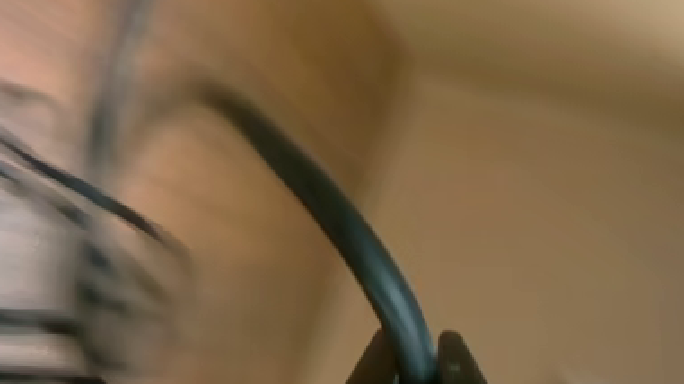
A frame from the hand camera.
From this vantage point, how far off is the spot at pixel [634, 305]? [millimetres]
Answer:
about 818 mm
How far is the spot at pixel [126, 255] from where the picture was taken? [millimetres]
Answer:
about 542 mm
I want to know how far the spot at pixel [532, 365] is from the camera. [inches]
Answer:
about 33.6 in
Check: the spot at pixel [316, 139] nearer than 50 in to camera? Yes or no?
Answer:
yes
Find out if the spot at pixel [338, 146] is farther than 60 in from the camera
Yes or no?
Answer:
no
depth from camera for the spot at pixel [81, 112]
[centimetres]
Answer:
about 46.0 cm
